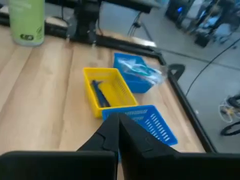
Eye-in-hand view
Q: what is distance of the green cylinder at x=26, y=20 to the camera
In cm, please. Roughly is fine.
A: Roughly 47 centimeters.
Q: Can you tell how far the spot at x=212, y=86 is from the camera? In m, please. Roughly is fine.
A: Roughly 2.69 meters.
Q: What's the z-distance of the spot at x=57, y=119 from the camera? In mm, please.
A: Roughly 371 millimeters.
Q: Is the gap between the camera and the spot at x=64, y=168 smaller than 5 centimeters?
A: Yes.
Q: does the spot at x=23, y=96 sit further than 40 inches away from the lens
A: No.
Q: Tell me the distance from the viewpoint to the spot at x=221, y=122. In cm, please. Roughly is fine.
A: Roughly 207 centimeters.
